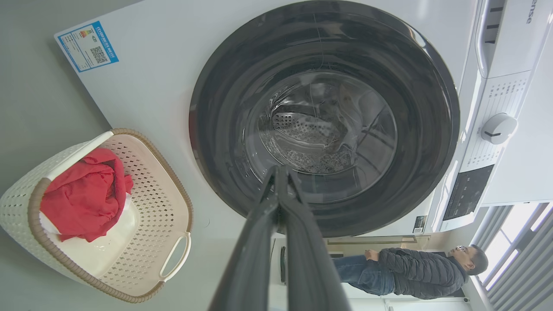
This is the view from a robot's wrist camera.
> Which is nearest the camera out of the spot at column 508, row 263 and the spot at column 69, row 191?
The spot at column 69, row 191
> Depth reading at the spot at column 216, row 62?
0.324 m
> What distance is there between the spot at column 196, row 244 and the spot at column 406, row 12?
0.743 m
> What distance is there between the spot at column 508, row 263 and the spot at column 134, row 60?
3.473 m
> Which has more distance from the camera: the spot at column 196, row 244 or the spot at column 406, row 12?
The spot at column 196, row 244
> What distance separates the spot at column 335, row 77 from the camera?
0.326 m
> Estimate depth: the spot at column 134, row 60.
0.360 m
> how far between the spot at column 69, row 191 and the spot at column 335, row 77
0.458 m
